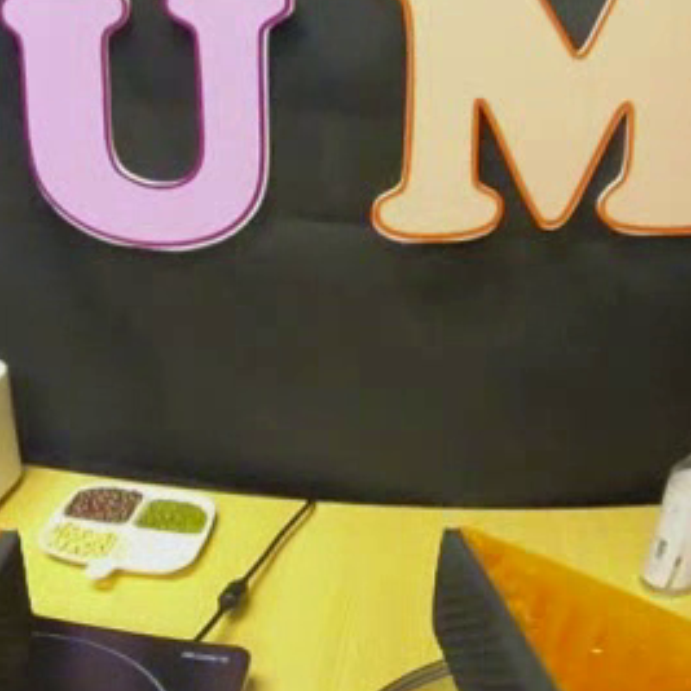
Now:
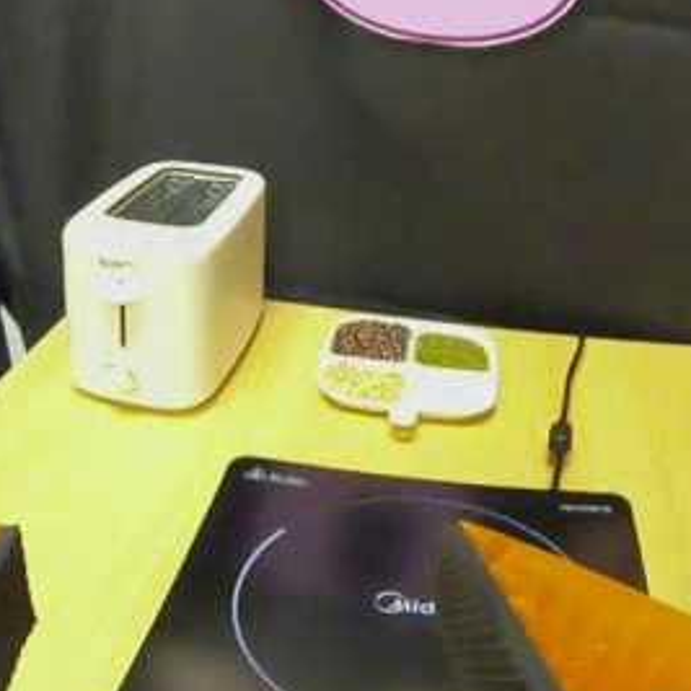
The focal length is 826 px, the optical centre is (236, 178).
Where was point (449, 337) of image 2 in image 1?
[177, 503]
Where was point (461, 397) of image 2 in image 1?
[164, 556]
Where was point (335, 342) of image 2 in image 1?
[70, 505]
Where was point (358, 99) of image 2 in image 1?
[94, 294]
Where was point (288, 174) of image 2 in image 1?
[38, 359]
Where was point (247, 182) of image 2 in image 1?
out of view
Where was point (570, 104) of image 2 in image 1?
[271, 297]
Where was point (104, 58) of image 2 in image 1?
out of view
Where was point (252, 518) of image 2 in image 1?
out of view
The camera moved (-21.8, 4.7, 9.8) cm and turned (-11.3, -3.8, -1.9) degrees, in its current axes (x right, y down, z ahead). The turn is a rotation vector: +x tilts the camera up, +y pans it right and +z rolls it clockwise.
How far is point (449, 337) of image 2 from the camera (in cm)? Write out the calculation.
Match in image 1: (177, 503)
Lens distortion: too large to triangulate
Depth ≈ 74.5 cm
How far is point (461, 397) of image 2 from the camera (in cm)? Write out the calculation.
Match in image 1: (164, 556)
Lens distortion: too large to triangulate
Depth ≈ 64.9 cm
